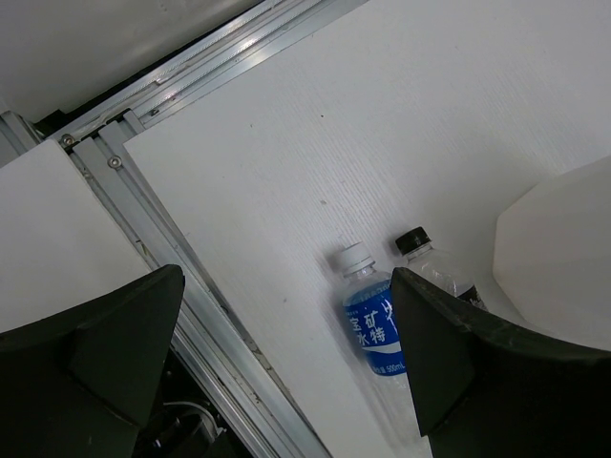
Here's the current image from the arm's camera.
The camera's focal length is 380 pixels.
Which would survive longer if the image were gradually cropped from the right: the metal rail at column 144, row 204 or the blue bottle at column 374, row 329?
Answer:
the metal rail
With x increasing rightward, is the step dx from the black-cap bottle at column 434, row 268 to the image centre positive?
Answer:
no
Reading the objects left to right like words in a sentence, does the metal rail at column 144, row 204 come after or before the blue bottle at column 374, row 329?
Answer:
before
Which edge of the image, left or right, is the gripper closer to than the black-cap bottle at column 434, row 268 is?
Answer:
left
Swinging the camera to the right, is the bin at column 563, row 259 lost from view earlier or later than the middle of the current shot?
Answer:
later
